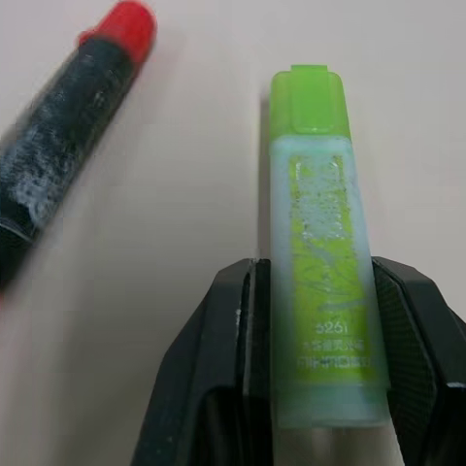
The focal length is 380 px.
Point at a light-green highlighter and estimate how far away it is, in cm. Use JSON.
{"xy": [329, 359], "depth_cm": 7.6}
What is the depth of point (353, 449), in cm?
8.8
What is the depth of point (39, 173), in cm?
9.6
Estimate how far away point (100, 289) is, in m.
0.097
